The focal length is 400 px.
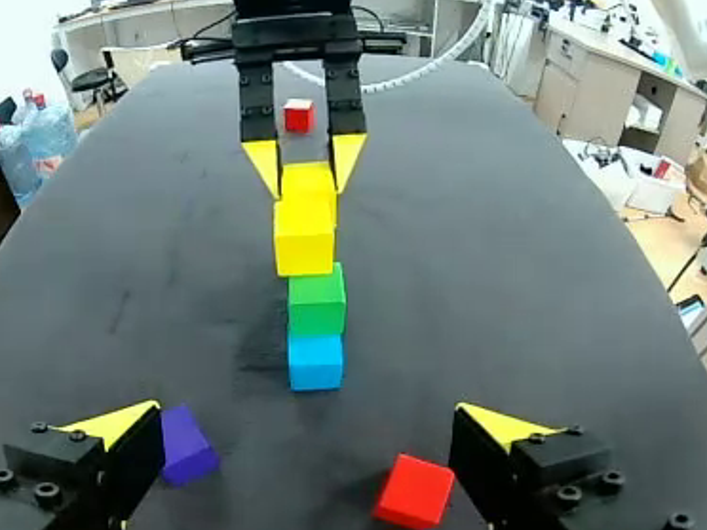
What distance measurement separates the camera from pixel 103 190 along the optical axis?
36.6 centimetres

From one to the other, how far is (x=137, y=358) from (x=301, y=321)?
0.401ft

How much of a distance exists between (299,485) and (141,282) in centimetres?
19.7

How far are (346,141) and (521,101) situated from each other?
533 mm

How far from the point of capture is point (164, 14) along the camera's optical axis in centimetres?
232.6

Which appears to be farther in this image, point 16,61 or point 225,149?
point 16,61

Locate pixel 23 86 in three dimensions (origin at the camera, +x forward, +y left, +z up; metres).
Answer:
(1.621, 1.951, 1.103)

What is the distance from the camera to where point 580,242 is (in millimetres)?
357

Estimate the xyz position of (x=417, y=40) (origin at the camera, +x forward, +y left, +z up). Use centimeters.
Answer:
(256.9, -50.4, 162.1)

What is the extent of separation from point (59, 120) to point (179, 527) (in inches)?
79.31

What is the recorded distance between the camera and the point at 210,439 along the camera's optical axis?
206mm

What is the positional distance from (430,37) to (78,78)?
2.369 meters

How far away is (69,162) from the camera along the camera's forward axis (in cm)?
40.8

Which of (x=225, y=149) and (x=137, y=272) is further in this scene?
(x=225, y=149)

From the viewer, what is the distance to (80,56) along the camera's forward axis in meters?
2.146

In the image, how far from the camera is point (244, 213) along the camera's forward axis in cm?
34.9

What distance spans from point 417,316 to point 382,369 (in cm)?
5.1

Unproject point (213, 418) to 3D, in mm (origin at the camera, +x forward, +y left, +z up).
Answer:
(215, 81, -92)

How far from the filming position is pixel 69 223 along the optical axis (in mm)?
327

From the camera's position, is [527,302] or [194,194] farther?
[194,194]

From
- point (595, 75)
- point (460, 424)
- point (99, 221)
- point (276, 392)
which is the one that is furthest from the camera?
point (595, 75)

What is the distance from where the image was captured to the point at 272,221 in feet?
1.126

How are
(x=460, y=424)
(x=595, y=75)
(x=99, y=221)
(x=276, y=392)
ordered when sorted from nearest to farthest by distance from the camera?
(x=460, y=424)
(x=276, y=392)
(x=99, y=221)
(x=595, y=75)
